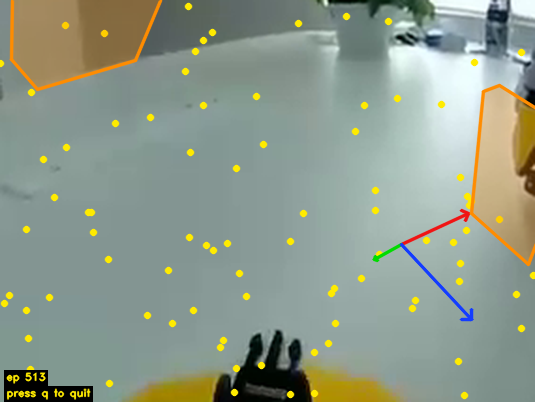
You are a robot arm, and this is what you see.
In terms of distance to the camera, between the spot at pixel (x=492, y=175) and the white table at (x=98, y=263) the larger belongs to the spot at pixel (x=492, y=175).
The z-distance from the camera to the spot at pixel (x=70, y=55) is 2445 millimeters.
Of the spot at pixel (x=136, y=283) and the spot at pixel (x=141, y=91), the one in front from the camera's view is the spot at pixel (x=136, y=283).
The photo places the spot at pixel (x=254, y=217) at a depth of 229 millimeters.
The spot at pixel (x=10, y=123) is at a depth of 473 millimeters.
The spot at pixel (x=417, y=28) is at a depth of 1320 millimeters.
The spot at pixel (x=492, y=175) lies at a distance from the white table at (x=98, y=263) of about 277 millimeters.
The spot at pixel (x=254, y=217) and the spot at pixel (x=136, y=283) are 80 millimeters apart.
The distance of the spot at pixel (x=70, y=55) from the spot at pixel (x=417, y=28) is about 2294 millimeters.
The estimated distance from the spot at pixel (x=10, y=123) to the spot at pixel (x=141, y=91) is 208 millimeters.
